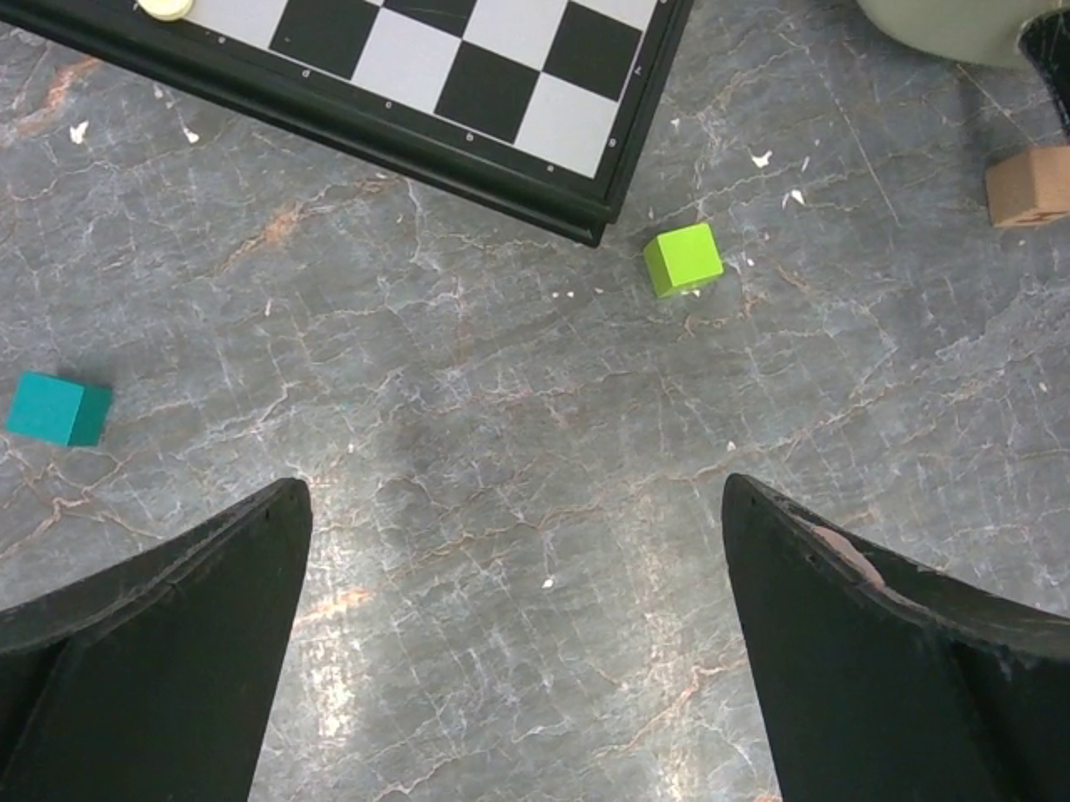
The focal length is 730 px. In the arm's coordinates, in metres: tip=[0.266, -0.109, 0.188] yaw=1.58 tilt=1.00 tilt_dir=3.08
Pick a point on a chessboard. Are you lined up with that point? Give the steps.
Chessboard: pixel (489, 96)
Where the gripper would land, going straight down: (475, 490)
Error right in the image: about 0.004 m
Error up in the image: about 0.163 m
Image right, in the arm's axes = (cos(yaw), sin(yaw)) = (cos(1.58), sin(1.58)) = (-0.009, 1.000)
Image up, in the arm's axes = (-sin(yaw), cos(yaw)) = (-1.000, -0.009)
Move = error right * image right + error up * image up = 0.004 * (-0.009, 1.000) + 0.163 * (-1.000, -0.009) = (-0.163, 0.003) m
Target = tip + move = (0.266, -0.109) + (-0.163, 0.003) = (0.103, -0.106) m
Length of the move = sqrt((-0.163)^2 + 0.003^2) = 0.163 m
Lined up (within 0.02 m)? 0.163 >= 0.02, so no
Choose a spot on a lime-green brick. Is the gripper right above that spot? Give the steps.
Lime-green brick: pixel (681, 254)
Where the gripper would land, going straight down: (475, 490)
Error right in the image: about 0.089 m
Error up in the image: about 0.102 m
Image right, in the arm's axes = (cos(yaw), sin(yaw)) = (cos(1.58), sin(1.58)) = (-0.009, 1.000)
Image up, in the arm's axes = (-sin(yaw), cos(yaw)) = (-1.000, -0.009)
Move = error right * image right + error up * image up = 0.089 * (-0.009, 1.000) + 0.102 * (-1.000, -0.009) = (-0.103, 0.088) m
Target = tip + move = (0.266, -0.109) + (-0.103, 0.088) = (0.163, -0.021) m
Length of the move = sqrt((-0.103)^2 + 0.088^2) = 0.135 m
Lined up (within 0.02 m)? 0.135 >= 0.02, so no
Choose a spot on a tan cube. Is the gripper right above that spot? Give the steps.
Tan cube: pixel (1035, 182)
Where the gripper would land, going straight down: (475, 490)
Error right in the image: about 0.262 m
Error up in the image: about 0.142 m
Image right, in the arm's axes = (cos(yaw), sin(yaw)) = (cos(1.58), sin(1.58)) = (-0.009, 1.000)
Image up, in the arm's axes = (-sin(yaw), cos(yaw)) = (-1.000, -0.009)
Move = error right * image right + error up * image up = 0.262 * (-0.009, 1.000) + 0.142 * (-1.000, -0.009) = (-0.144, 0.261) m
Target = tip + move = (0.266, -0.109) + (-0.144, 0.261) = (0.122, 0.152) m
Length of the move = sqrt((-0.144)^2 + 0.261^2) = 0.298 m
Lined up (within 0.02 m)? 0.298 >= 0.02, so no
